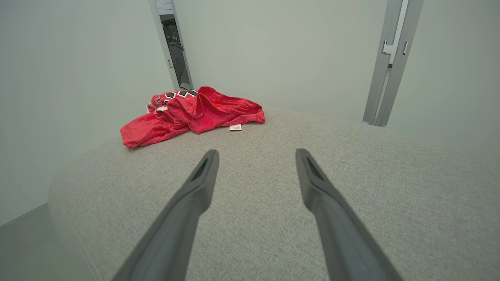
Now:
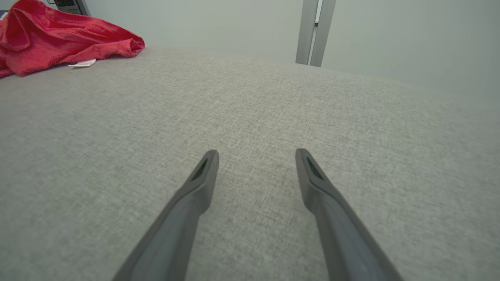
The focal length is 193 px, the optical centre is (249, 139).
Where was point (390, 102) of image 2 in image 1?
[468, 172]
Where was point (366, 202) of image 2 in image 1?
[461, 235]
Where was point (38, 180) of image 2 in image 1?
[272, 208]
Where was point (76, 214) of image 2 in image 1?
[308, 228]
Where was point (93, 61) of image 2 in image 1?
[240, 125]
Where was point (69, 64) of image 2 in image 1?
[226, 127]
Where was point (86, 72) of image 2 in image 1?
[241, 134]
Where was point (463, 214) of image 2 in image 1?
out of view
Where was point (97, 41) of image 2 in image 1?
[243, 113]
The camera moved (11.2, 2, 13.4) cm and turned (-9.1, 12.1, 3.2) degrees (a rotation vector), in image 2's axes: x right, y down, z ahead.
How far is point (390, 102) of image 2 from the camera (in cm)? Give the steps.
Match in image 1: (468, 172)
Lens distortion: too large to triangulate
Estimated depth ≈ 18.2 cm
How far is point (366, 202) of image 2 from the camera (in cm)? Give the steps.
Match in image 1: (461, 235)
Lens distortion: too large to triangulate
Estimated depth ≈ 9.9 cm
